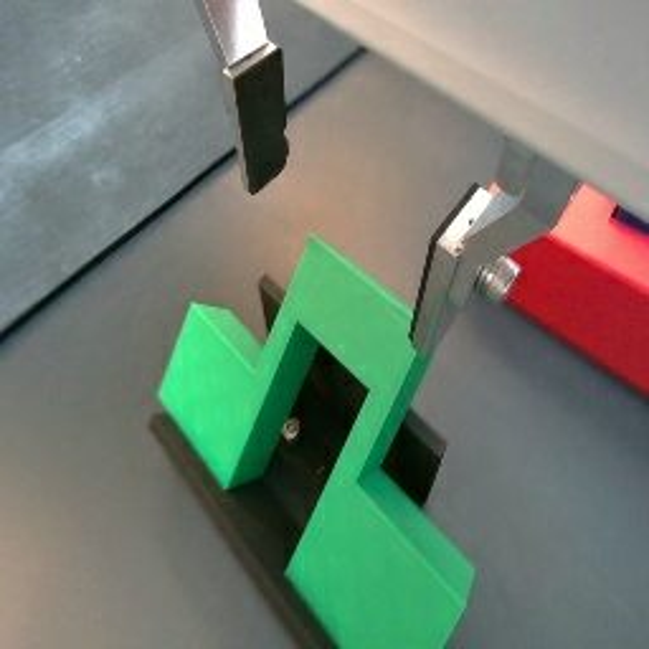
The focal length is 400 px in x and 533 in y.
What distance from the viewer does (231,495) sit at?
19.1cm

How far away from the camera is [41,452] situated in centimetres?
23.9

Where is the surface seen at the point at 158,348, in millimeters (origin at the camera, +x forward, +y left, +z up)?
(270, 109, -13)

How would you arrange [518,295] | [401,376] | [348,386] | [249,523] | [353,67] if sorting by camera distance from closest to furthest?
[401,376] < [249,523] < [348,386] < [518,295] < [353,67]

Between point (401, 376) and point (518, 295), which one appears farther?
point (518, 295)

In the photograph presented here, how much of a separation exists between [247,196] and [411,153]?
15.0 centimetres

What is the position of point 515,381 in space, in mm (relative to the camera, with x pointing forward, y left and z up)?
(244, -123, -27)

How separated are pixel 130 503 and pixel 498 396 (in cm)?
22.0

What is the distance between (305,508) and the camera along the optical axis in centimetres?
20.8

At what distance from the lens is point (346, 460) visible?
16.1 centimetres

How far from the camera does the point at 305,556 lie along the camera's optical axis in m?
0.168

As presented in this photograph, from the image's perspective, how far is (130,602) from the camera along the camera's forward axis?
0.647 ft

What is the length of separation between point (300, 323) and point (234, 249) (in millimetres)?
153

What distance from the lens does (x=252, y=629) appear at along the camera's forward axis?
18.9 cm

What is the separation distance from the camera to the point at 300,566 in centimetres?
16.9

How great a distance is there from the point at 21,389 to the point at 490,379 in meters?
0.305

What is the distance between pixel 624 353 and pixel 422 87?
10.82 inches

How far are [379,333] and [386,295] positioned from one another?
0.039 ft

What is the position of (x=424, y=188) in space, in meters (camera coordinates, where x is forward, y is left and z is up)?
(0.333, -0.091, 0.085)

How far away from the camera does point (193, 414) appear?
20.3 cm

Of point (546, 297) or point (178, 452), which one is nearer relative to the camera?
point (178, 452)

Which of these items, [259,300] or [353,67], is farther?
[353,67]

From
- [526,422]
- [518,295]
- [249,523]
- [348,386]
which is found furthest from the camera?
[518,295]
